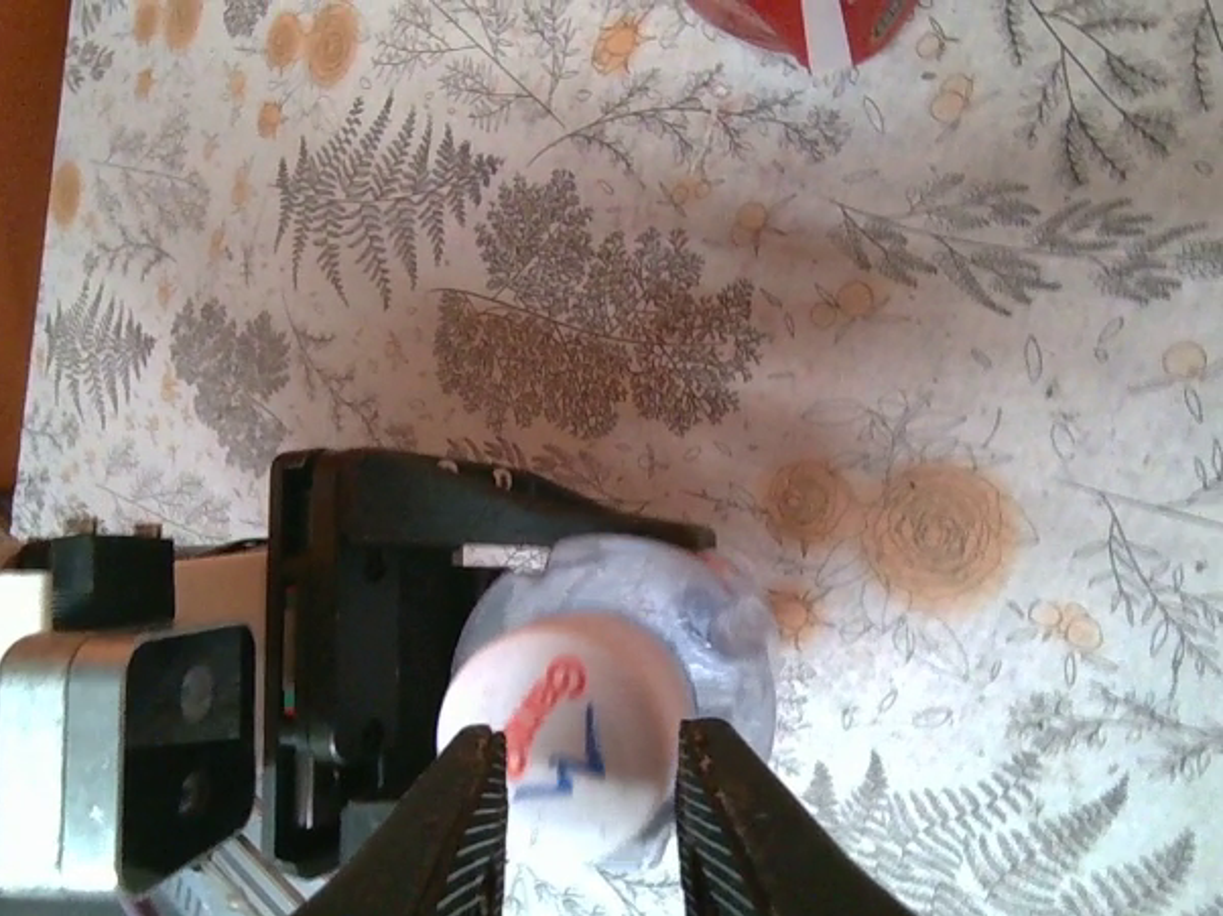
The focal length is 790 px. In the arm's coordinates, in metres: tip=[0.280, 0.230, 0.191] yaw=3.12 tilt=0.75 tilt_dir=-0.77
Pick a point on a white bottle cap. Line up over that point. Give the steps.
White bottle cap: at (588, 695)
Going straight down, the gripper lands at: (618, 747)
Gap right in the image ≈ -0.004 m
Gap up in the image ≈ 0.006 m
Image right, in the arm's axes = (cos(yaw), sin(yaw)) = (cos(3.12), sin(3.12)) = (-1.000, 0.022)
Image up, in the arm's axes = (-sin(yaw), cos(yaw)) = (-0.022, -1.000)
Move = gap right × image right + gap up × image up = -0.004 × (-1.000, 0.022) + 0.006 × (-0.022, -1.000) = (0.004, -0.006) m
Goal = tip + move = (0.280, 0.230) + (0.004, -0.006) = (0.284, 0.224) m
Distance to move = √(0.004² + (-0.006)²) = 0.007 m
Lined up before the move (within 0.02 m)? 0.007 < 0.02, so yes
